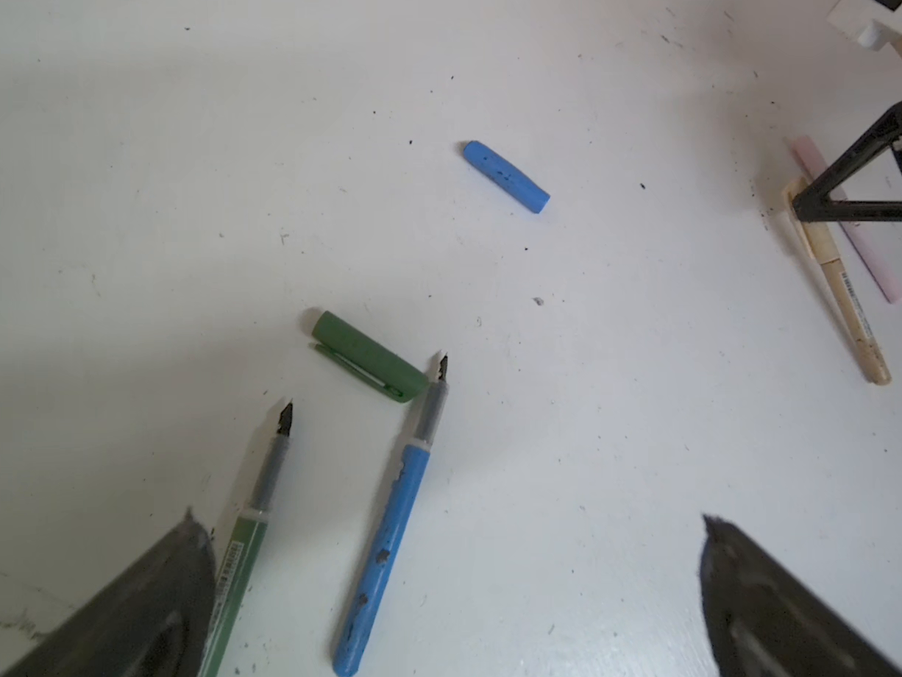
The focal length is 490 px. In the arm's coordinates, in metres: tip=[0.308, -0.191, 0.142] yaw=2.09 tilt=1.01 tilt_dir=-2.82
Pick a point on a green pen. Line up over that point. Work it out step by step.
Green pen: pixel (251, 519)
Where the gripper would land: (364, 562)
Gap right in the picture ≈ -0.045 m
Gap up in the picture ≈ 0.014 m
Picture right, in the arm's axes = (cos(yaw), sin(yaw)) = (cos(2.09), sin(2.09)) = (-0.496, 0.868)
Picture up, in the arm's axes = (-sin(yaw), cos(yaw)) = (-0.868, -0.496)
Move = gap right × picture right + gap up × picture up = -0.045 × (-0.496, 0.868) + 0.014 × (-0.868, -0.496) = (0.010, -0.046) m
Target = tip + move = (0.308, -0.191) + (0.010, -0.046) = (0.318, -0.237) m
Length of the move = √(0.010² + (-0.046)²) = 0.047 m
Lined up before the move (within 0.02 m)? 0.047 ≥ 0.02, so no
